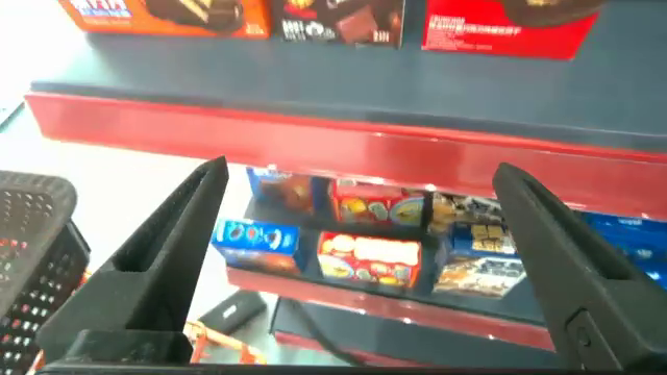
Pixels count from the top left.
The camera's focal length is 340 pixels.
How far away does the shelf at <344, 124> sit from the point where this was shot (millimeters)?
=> I'd estimate 216 millimeters.
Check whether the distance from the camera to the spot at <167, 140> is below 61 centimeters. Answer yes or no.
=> yes
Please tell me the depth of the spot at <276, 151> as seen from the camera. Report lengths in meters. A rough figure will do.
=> It's about 0.23 meters away.
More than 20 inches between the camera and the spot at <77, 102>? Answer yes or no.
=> no
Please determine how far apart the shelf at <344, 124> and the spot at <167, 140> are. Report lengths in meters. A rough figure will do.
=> Somewhere around 0.13 meters.
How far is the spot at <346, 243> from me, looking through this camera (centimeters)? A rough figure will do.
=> 51 centimeters from the camera.
